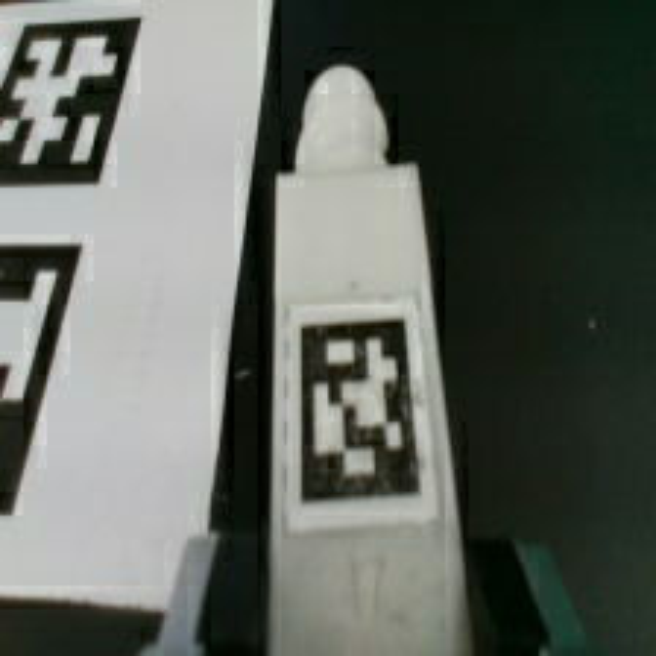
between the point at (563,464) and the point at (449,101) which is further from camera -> The point at (449,101)
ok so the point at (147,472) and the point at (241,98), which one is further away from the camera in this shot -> The point at (241,98)
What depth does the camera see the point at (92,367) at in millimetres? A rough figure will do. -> 124 millimeters
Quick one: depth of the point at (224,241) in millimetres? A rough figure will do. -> 135 millimeters
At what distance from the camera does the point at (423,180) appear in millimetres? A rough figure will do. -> 138 millimeters
